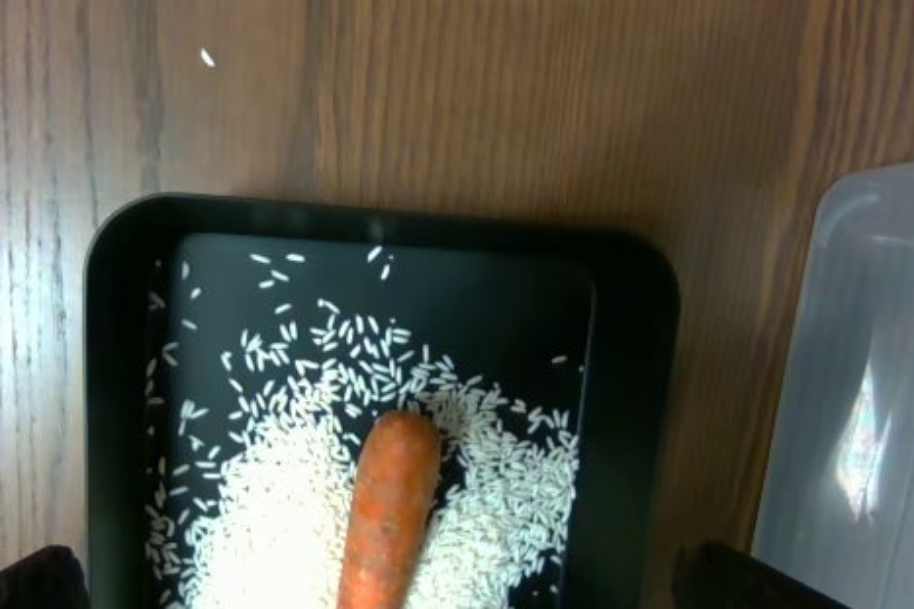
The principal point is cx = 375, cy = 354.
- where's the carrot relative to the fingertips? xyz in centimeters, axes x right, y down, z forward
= (0.9, 0.3, 12.3)
